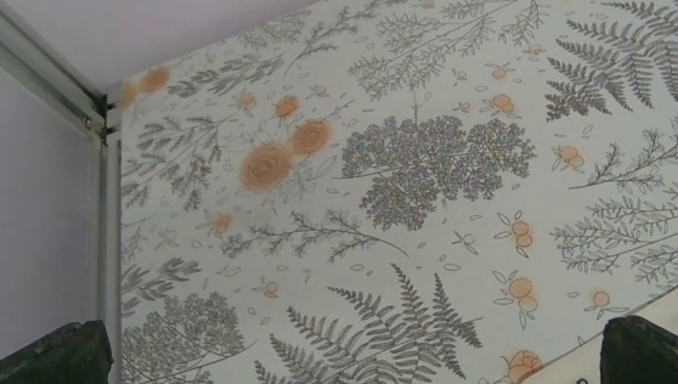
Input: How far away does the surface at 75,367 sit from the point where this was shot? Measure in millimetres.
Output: 85 millimetres
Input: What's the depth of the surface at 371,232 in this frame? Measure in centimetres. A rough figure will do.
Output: 35 centimetres
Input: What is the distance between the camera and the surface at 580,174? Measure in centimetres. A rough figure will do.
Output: 33 centimetres
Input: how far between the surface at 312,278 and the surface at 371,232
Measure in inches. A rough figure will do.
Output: 2 inches
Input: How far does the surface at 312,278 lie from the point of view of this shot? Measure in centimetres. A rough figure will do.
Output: 34 centimetres
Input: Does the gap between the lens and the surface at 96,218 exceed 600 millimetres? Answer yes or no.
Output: No
